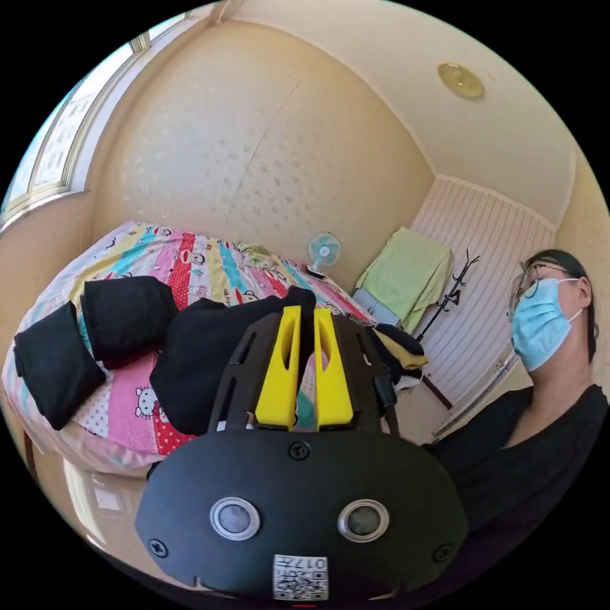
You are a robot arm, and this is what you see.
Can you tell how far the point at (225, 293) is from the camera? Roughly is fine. The depth is 1.1 m.
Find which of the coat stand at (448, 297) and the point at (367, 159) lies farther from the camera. It would be the coat stand at (448, 297).
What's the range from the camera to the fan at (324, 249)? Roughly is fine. It's roughly 2.3 m from the lens.
